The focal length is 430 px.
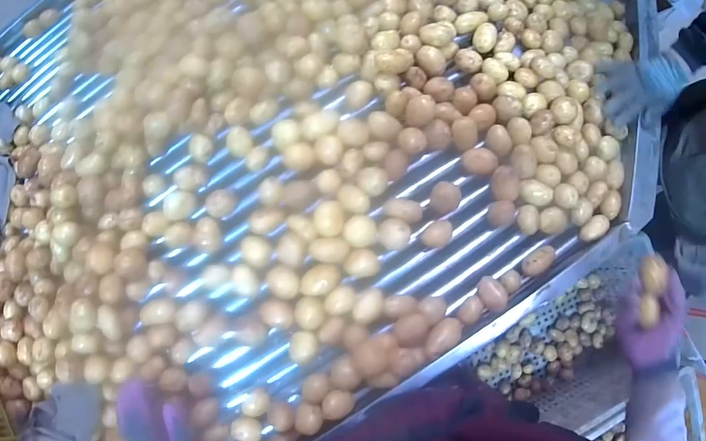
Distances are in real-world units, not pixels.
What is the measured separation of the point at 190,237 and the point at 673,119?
78.6 centimetres

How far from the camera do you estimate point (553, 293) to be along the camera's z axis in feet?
1.712

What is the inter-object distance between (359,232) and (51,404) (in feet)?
1.744

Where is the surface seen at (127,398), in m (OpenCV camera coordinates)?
(-0.274, 0.211, 0.437)

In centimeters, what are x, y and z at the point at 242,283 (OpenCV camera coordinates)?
(-14.5, 8.2, 55.1)

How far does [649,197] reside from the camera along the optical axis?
55.2 centimetres

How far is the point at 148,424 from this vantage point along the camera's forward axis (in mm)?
424

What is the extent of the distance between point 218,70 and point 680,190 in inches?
29.42

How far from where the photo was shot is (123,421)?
17.40 inches

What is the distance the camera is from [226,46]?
559 millimetres

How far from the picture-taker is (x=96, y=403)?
492 mm

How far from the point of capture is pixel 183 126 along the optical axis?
0.572m

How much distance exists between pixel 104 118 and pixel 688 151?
0.928m

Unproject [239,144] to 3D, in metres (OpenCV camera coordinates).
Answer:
(-0.157, -0.106, 0.579)

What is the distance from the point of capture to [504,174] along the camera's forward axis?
56.9 cm

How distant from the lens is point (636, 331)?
0.438 meters
